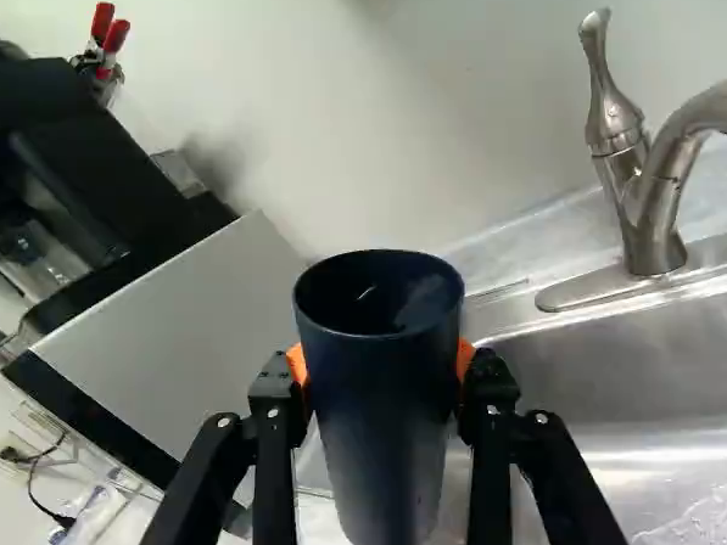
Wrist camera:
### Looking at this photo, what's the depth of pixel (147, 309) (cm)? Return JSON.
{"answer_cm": 35.7}

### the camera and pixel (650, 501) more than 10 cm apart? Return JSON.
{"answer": true}

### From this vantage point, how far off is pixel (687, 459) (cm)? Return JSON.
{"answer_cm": 24.4}

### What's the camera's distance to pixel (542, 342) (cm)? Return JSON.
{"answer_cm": 35.8}

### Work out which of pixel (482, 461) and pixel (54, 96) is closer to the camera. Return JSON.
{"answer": "pixel (482, 461)"}

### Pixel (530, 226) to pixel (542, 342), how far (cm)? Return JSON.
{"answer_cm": 17.0}

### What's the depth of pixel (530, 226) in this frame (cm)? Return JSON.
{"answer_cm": 42.1}

